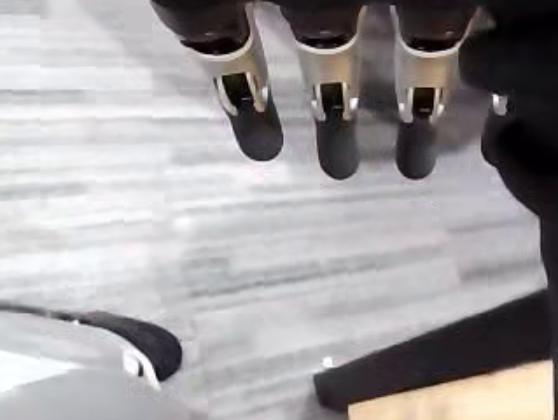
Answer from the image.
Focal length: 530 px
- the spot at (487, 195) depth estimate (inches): 36.6
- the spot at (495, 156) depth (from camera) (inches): 2.9
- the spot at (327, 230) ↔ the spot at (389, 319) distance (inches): 6.6
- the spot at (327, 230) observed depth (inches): 32.3
